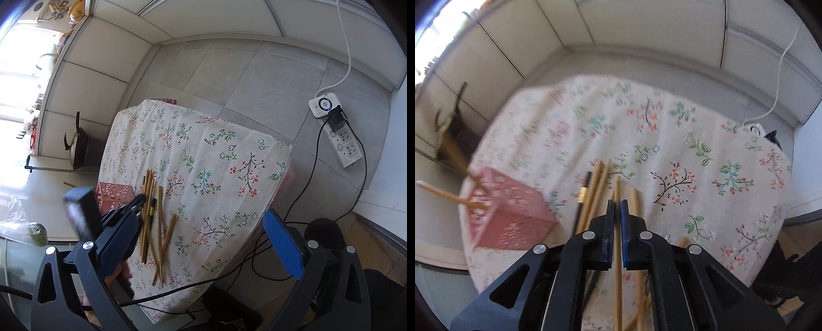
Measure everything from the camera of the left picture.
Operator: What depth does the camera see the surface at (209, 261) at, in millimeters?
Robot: about 228 millimeters
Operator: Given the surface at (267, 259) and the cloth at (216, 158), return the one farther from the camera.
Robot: the surface at (267, 259)
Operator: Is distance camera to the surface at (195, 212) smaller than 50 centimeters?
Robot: yes
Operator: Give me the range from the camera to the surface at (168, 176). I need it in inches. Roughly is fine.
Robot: about 12 inches
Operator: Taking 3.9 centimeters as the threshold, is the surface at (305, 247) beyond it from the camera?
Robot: yes
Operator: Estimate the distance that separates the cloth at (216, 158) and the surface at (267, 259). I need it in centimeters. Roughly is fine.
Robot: about 38 centimeters
